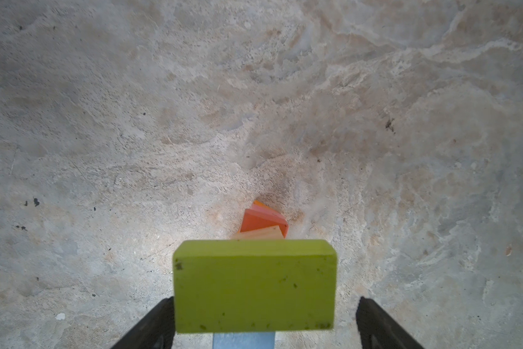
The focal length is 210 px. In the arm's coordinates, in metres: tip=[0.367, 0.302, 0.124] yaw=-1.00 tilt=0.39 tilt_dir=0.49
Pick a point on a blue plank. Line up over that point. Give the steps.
Blue plank: pixel (237, 347)
Going straight down, the gripper lands at: (262, 312)
Error right in the image ≈ -0.011 m
Error up in the image ≈ -0.015 m
Image right, in the arm's axes = (cos(yaw), sin(yaw)) = (cos(-1.00), sin(-1.00)) = (0.540, -0.841)
Image up, in the arm's axes = (-sin(yaw), cos(yaw)) = (0.841, 0.540)
Move = error right * image right + error up * image up = -0.011 * (0.540, -0.841) + (-0.015) * (0.841, 0.540) = (-0.019, 0.001) m
New position = tip + move = (0.367, 0.302) + (-0.019, 0.001) = (0.348, 0.303) m
Length of the move = sqrt((-0.019)^2 + 0.001^2) = 0.019 m
Lined up already (within 0.02 m)? 0.019 < 0.02, so yes
